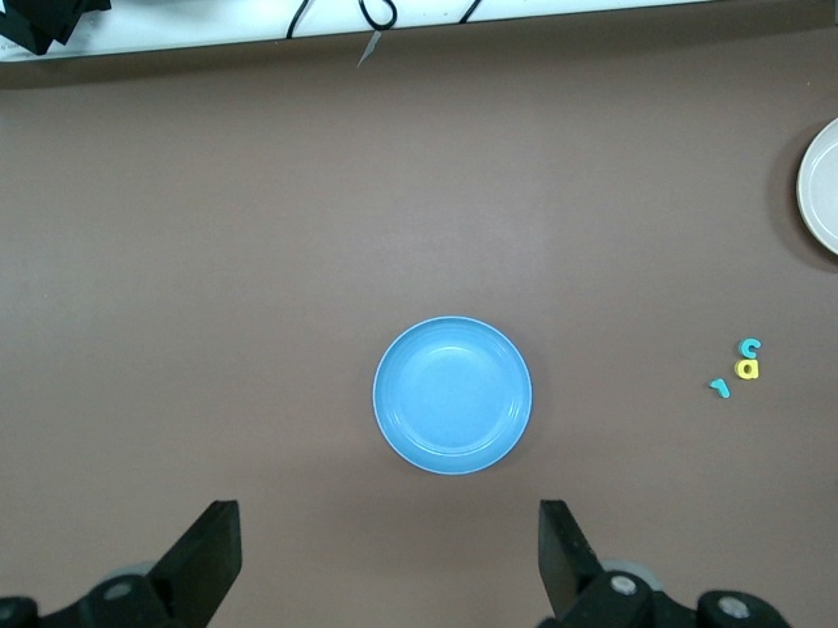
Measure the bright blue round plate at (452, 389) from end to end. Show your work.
Real size ~ 19.6 cm
Opposite edges: (452, 317), (452, 474)
Size in pixels = 474 - 317 = 157 px
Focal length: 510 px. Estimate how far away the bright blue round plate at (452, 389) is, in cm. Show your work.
Depth = focal length * real size / size in pixels = 510 * 19.6 / 157 = 63.7 cm
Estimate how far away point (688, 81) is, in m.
0.645
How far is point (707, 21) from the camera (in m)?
0.644
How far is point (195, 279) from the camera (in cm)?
67.1
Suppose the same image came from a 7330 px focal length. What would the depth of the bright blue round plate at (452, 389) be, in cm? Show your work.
Depth = focal length * real size / size in pixels = 7330 * 19.6 / 157 = 915.1 cm
